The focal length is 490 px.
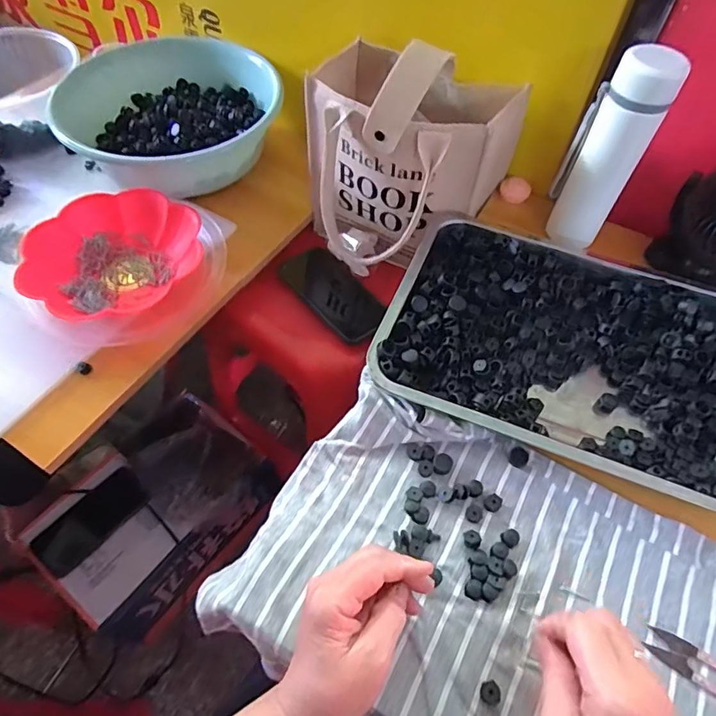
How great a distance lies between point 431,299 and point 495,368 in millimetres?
96

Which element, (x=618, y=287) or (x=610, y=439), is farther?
(x=618, y=287)

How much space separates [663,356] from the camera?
19.49 inches

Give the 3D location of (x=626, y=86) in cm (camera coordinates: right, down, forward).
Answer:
(24.6, -24.9, 45.2)

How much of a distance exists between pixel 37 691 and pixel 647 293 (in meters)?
1.035

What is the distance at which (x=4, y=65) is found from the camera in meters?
0.896

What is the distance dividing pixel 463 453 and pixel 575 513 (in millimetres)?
104

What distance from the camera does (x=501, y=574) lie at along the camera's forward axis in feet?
1.262

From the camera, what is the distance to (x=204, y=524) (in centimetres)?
74.5

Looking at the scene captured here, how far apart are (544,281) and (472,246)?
87 mm

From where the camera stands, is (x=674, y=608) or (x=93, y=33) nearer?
(x=674, y=608)

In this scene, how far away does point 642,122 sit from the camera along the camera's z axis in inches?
18.58

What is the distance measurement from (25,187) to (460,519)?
28.44 inches

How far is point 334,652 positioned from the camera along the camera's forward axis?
30.6 centimetres

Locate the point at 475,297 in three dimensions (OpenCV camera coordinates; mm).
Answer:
(125, -64, 526)

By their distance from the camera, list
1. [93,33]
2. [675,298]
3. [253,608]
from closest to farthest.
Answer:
[253,608]
[675,298]
[93,33]

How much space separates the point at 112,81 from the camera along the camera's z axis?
725mm

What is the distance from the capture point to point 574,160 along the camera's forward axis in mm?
546

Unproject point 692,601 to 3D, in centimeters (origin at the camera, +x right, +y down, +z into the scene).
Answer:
(26.1, 18.9, 38.5)

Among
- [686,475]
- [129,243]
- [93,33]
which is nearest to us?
[686,475]

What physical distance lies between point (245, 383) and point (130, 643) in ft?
1.566

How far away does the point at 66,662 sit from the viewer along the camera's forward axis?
0.797m
